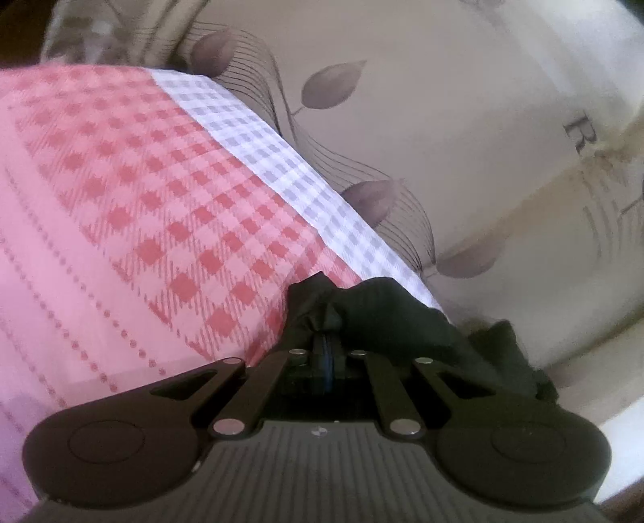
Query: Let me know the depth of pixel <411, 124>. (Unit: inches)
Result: 11.5 in
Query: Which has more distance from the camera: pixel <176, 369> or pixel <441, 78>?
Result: pixel <441, 78>
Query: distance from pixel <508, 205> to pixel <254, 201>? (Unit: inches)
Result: 10.3 in
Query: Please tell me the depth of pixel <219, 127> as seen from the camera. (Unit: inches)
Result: 10.1 in
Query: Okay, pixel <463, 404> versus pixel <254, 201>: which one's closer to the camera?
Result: pixel <463, 404>
